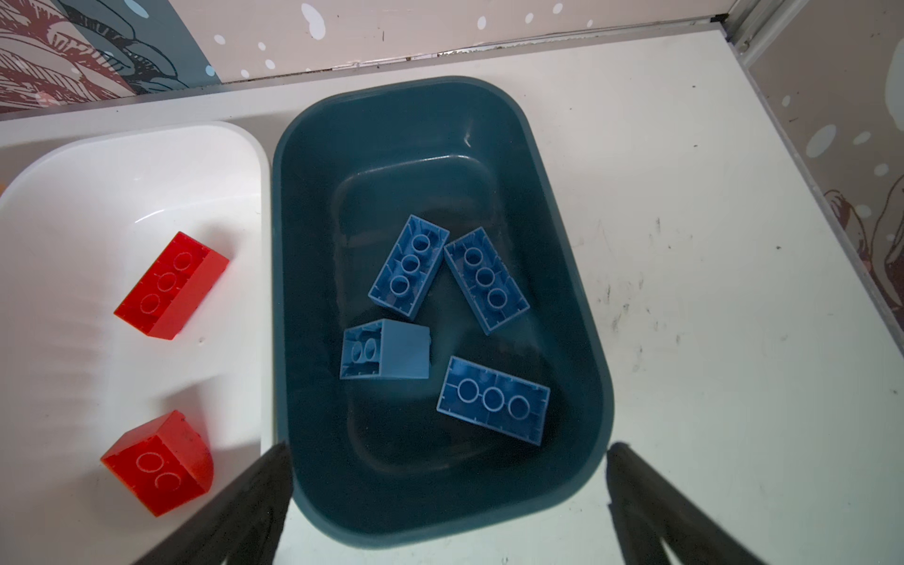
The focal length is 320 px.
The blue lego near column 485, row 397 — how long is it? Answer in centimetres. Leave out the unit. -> 6.4
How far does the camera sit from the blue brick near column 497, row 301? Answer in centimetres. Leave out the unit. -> 21.7
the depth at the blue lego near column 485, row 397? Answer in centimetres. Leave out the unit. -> 19.5
